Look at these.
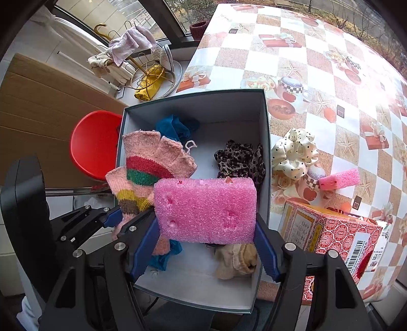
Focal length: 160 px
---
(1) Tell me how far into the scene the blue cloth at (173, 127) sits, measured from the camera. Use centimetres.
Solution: ~22.1cm
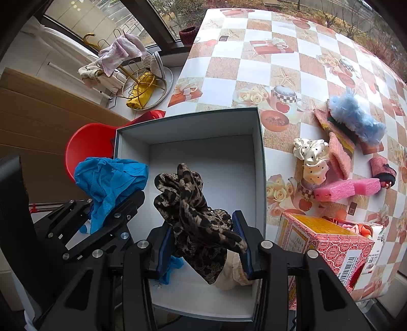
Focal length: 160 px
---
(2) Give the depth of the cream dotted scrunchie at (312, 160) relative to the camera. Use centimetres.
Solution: ~16.7cm
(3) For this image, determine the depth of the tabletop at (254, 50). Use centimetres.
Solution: ~25.7cm
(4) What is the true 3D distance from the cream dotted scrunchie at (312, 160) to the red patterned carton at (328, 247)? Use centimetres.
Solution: ~11.7cm
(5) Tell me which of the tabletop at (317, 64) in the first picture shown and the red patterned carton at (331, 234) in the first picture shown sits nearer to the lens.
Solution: The red patterned carton
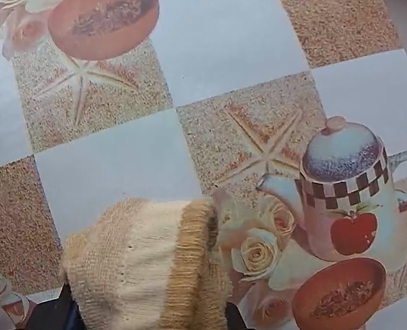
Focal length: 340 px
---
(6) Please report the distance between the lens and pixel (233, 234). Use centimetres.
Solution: ~14.8cm
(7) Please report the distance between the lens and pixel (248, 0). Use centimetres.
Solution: ~15.0cm
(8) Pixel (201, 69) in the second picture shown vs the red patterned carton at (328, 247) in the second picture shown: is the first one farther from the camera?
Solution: Yes
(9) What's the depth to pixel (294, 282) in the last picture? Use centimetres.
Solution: ~15.0cm
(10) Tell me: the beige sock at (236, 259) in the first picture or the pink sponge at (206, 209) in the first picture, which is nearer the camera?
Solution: The pink sponge
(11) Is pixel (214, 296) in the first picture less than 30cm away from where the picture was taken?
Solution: Yes
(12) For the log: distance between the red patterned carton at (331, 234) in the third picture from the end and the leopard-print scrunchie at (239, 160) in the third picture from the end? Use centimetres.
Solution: ~15.5cm
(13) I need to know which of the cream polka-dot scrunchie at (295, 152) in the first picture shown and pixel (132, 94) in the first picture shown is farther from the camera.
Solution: Pixel (132, 94) in the first picture shown
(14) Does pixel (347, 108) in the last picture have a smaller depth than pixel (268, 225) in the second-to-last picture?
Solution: Yes
